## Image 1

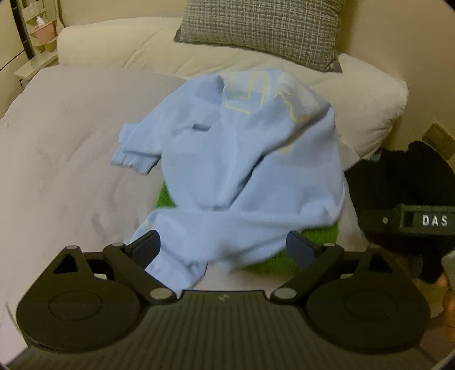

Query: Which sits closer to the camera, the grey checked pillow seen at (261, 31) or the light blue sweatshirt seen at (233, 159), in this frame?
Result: light blue sweatshirt
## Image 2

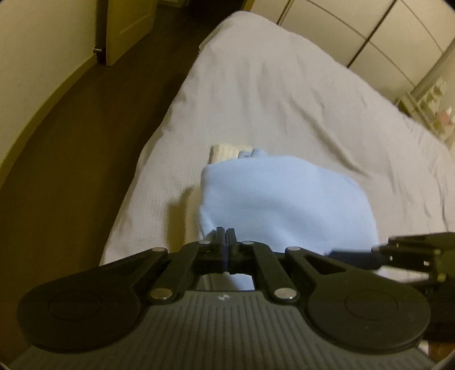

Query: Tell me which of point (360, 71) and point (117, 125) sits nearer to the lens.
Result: point (117, 125)
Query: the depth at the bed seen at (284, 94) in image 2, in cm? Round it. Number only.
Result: 42
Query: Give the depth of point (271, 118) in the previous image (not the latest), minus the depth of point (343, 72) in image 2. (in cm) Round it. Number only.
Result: -46
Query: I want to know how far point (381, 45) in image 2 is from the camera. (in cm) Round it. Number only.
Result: 119
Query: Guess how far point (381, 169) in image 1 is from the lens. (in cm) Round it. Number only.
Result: 37
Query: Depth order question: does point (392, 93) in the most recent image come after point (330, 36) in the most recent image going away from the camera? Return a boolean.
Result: True
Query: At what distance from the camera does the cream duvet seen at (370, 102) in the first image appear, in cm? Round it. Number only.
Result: 38
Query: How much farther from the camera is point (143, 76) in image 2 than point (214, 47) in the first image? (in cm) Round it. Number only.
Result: 70
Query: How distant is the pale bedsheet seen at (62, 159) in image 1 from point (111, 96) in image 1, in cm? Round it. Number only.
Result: 21
